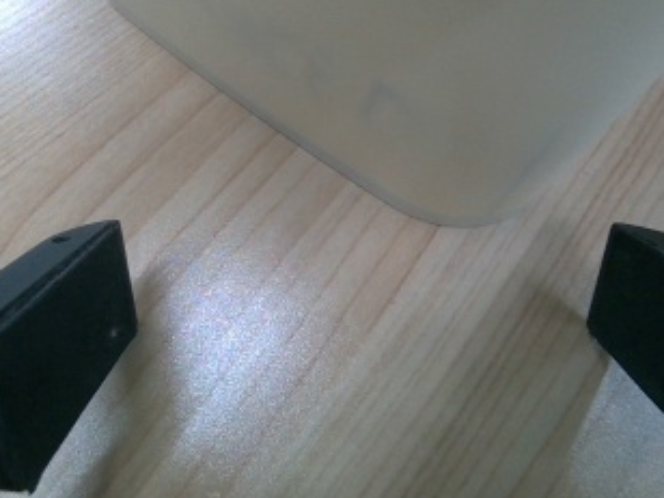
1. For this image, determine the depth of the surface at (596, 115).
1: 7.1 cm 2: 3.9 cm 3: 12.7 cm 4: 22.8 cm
1
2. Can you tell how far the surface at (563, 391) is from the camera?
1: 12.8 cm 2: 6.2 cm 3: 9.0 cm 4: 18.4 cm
3
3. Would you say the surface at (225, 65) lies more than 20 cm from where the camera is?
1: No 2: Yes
1
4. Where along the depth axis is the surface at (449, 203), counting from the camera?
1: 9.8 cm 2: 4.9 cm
1
